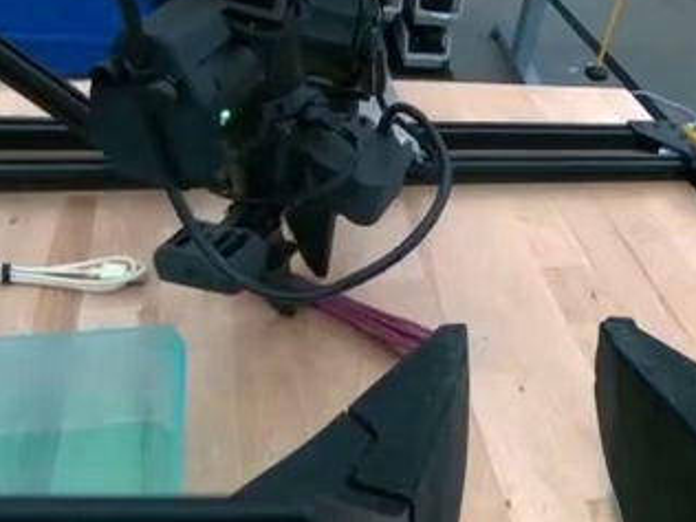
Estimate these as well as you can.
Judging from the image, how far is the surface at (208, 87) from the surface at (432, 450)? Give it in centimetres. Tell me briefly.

I get 27.6 cm.

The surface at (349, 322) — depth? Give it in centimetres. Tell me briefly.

Roughly 49.0 cm.

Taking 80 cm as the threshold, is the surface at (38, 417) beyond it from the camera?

Nope

